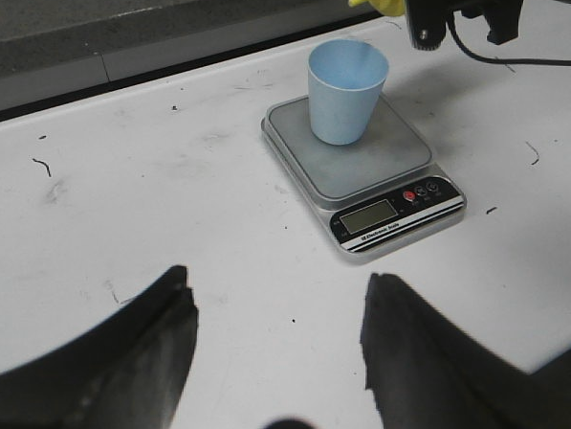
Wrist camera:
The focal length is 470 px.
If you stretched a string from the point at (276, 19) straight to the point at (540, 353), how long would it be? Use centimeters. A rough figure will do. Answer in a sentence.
The distance from the point at (276, 19) to the point at (540, 353) is 49cm.

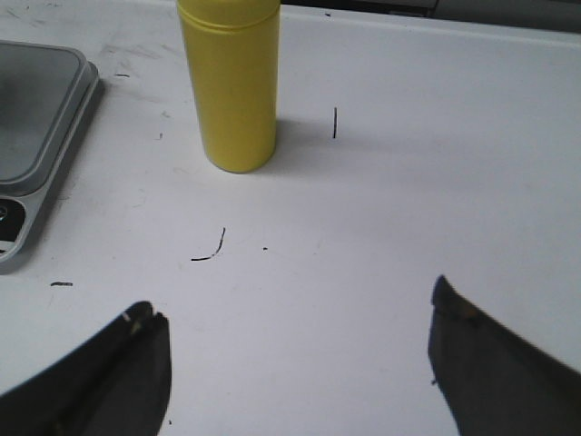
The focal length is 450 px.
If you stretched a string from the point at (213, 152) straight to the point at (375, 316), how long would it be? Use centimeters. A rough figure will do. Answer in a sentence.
The distance from the point at (213, 152) to the point at (375, 316) is 18cm.

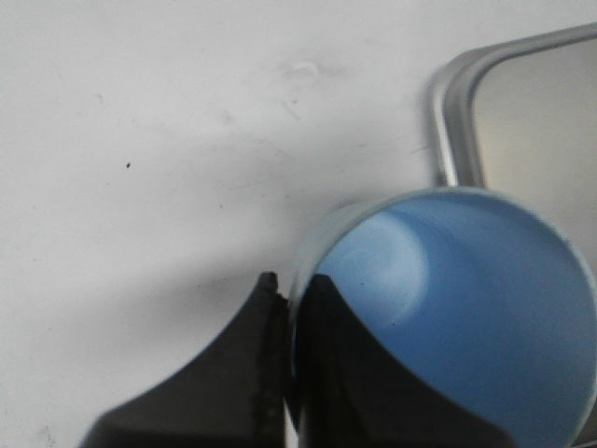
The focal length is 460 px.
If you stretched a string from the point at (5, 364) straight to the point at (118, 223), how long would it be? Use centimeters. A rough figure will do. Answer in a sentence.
The distance from the point at (5, 364) to the point at (118, 223) is 8cm.

